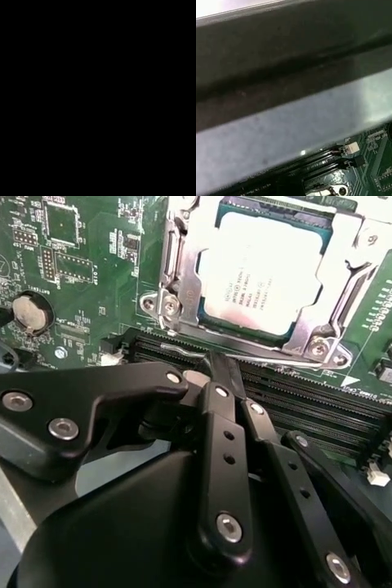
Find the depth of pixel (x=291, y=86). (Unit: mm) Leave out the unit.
30

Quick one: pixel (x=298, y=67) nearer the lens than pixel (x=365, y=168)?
yes

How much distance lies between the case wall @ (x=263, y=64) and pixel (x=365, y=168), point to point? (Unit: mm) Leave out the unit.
183

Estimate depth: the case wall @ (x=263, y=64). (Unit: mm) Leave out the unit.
29

